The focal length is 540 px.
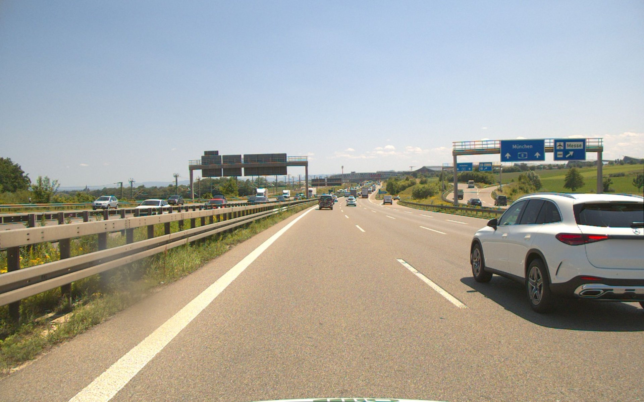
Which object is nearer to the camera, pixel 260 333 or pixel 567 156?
pixel 260 333

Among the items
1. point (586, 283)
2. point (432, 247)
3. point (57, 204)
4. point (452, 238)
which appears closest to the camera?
point (586, 283)

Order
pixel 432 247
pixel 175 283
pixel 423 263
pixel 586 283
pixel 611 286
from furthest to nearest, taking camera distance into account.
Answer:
pixel 432 247 > pixel 423 263 > pixel 175 283 > pixel 586 283 > pixel 611 286

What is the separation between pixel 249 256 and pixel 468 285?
656 cm

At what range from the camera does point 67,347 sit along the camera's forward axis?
18.2 ft

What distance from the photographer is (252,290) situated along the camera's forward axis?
30.2 ft

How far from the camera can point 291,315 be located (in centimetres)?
724

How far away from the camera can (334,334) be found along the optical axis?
631 centimetres

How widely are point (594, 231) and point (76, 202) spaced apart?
2758 inches

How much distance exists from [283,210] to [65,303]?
3857 centimetres

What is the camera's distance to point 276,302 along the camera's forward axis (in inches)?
320

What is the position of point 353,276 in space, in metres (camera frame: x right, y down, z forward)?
(0.53, 1.53, 11.00)

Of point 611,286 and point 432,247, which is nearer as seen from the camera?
point 611,286

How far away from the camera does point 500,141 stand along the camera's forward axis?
65.8 metres

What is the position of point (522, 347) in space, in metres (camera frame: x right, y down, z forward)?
(2.08, 1.52, 5.76)

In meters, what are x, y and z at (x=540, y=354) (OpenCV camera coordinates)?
(2.17, 1.52, 5.50)

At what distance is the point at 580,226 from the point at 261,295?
485 centimetres

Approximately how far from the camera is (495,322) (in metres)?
7.04

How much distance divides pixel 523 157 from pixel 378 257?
55762 mm

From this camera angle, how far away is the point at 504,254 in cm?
907

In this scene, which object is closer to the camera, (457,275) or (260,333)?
(260,333)

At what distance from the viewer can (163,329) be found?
253 inches

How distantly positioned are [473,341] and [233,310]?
334 centimetres
